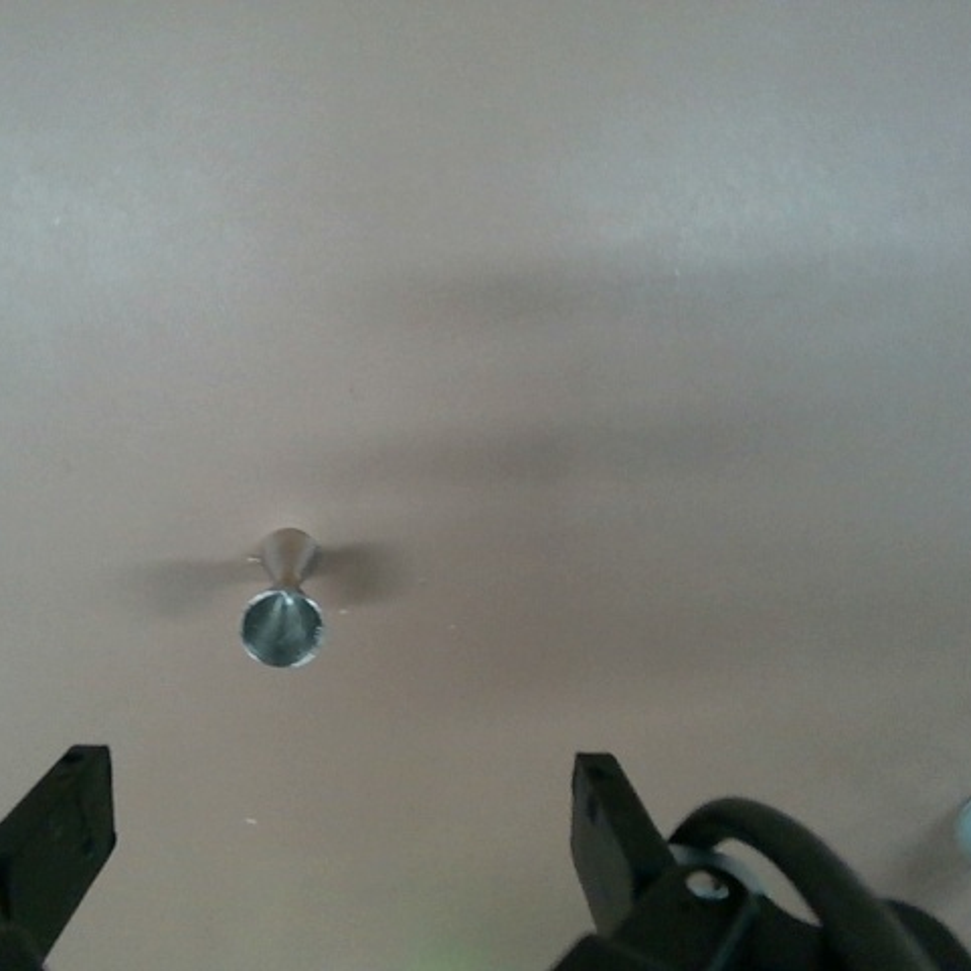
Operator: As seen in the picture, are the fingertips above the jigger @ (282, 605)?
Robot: no
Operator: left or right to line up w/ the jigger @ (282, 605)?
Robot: left
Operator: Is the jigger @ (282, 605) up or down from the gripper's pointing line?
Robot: down
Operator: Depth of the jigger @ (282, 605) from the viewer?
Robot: 45.3 centimetres
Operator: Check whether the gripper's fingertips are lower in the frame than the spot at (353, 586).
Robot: yes
